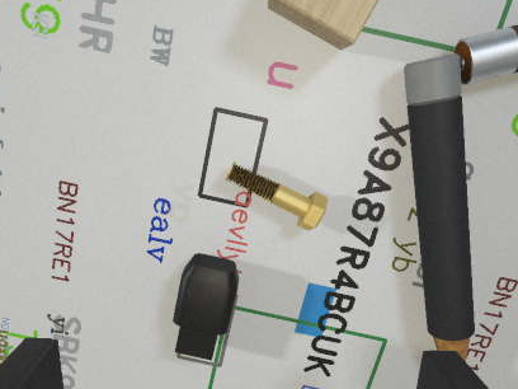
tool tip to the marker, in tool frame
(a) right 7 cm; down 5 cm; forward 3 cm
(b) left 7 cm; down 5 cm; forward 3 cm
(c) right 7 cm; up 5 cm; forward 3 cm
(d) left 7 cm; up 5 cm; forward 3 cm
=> (c) right 7 cm; up 5 cm; forward 3 cm
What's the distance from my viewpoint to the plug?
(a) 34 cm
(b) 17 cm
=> (b) 17 cm
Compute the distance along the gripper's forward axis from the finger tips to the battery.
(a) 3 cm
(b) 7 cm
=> (a) 3 cm
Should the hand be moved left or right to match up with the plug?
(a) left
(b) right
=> (a) left
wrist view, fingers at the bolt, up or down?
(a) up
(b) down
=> (a) up
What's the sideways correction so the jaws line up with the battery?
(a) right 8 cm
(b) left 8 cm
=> (a) right 8 cm
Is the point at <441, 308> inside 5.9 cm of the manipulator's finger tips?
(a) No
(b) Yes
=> (a) No
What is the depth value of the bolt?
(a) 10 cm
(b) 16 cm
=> (b) 16 cm
